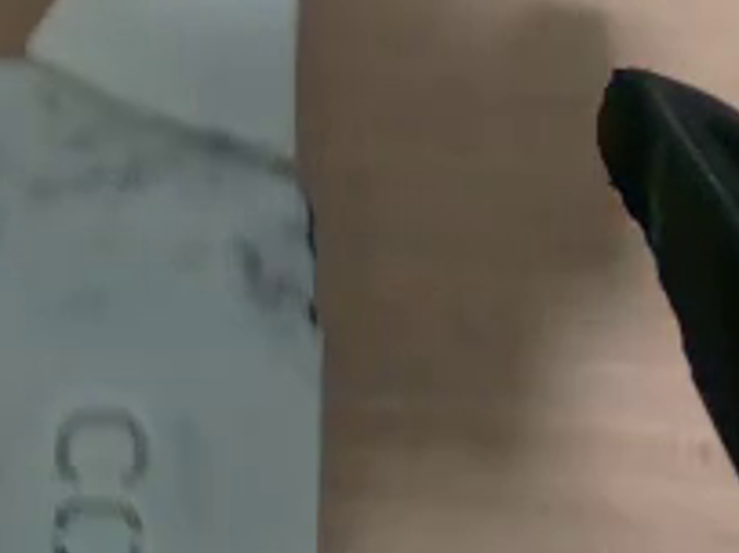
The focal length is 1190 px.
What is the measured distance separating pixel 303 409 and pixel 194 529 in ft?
0.055

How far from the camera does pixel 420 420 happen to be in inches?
5.82

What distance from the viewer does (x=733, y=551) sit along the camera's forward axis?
0.525 feet

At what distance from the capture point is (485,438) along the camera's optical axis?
0.493 feet

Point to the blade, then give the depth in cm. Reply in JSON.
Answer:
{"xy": [107, 492], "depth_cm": 12.2}

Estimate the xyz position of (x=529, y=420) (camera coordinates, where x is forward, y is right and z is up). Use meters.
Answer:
(0.152, 0.018, -0.016)

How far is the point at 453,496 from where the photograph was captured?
14.9 cm

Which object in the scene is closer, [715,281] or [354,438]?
[715,281]

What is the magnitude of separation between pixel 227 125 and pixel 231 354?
0.024 meters

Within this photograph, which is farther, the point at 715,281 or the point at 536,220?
the point at 536,220

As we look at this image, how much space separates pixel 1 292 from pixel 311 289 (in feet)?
0.109

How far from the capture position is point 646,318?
0.157m

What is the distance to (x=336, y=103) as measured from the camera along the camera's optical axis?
145 mm

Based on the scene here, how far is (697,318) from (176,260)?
1.92 inches

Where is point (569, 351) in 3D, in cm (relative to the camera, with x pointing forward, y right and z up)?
(15.4, 2.2, -0.8)

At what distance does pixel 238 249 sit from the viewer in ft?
0.414

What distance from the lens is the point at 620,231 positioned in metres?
0.156
